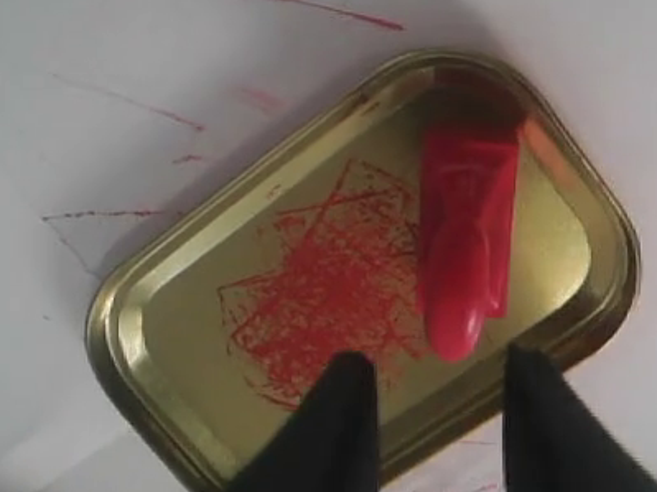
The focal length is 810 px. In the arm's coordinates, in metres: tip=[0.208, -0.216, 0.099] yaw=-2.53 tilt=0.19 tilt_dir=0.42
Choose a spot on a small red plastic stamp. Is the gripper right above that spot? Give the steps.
Small red plastic stamp: pixel (470, 165)
Where the gripper would land: (471, 306)
Error right in the image: about -0.004 m
Error up in the image: about 0.020 m
Image right, in the arm's axes = (cos(yaw), sin(yaw)) = (cos(-2.53), sin(-2.53)) = (-0.819, -0.574)
Image up, in the arm's axes = (-sin(yaw), cos(yaw)) = (0.574, -0.819)
Move = error right * image right + error up * image up = -0.004 * (-0.819, -0.574) + 0.020 * (0.574, -0.819) = (0.015, -0.014) m
Target = tip + move = (0.208, -0.216) + (0.015, -0.014) = (0.223, -0.230) m
Distance to move = sqrt(0.015^2 + (-0.014)^2) = 0.021 m
Lined up (within 0.02 m)? 0.021 >= 0.02, so no
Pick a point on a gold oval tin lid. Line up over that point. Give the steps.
Gold oval tin lid: pixel (213, 329)
Where the gripper would land: (471, 306)
Error right in the image: about -0.073 m
Error up in the image: about -0.033 m
Image right, in the arm's axes = (cos(yaw), sin(yaw)) = (cos(-2.53), sin(-2.53)) = (-0.819, -0.574)
Image up, in the arm's axes = (-sin(yaw), cos(yaw)) = (0.574, -0.819)
Move = error right * image right + error up * image up = -0.073 * (-0.819, -0.574) + (-0.033) * (0.574, -0.819) = (0.041, 0.069) m
Target = tip + move = (0.208, -0.216) + (0.041, 0.069) = (0.249, -0.147) m
Distance to move = sqrt(0.041^2 + 0.069^2) = 0.080 m
Lined up already (within 0.02 m)? 0.080 >= 0.02, so no
